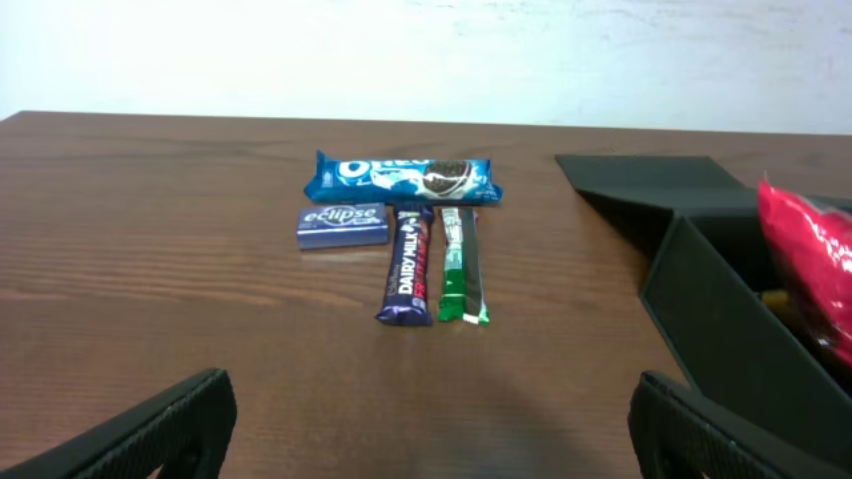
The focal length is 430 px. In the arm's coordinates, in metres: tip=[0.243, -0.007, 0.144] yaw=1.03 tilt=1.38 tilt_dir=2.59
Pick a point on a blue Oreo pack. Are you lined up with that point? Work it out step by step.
Blue Oreo pack: at (447, 181)
Where the gripper would land if lowered straight down: below the picture
Offset right in the picture ≈ 0.021 m
Offset up in the picture ≈ 0.304 m
Picture right, in the arm's axes = (cos(yaw), sin(yaw)) = (cos(1.03), sin(1.03)) = (0.515, 0.857)
Picture up, in the arm's axes = (-sin(yaw), cos(yaw)) = (-0.857, 0.515)
Move = offset right * picture right + offset up * picture up = 0.021 * (0.515, 0.857) + 0.304 * (-0.857, 0.515) = (-0.250, 0.175) m
Goal = tip + move = (0.243, -0.007) + (-0.250, 0.175) = (-0.007, 0.168) m
Distance to move = sqrt((-0.250)^2 + 0.175^2) = 0.305 m
Lined up (within 0.02 m)? 0.305 >= 0.02, so no
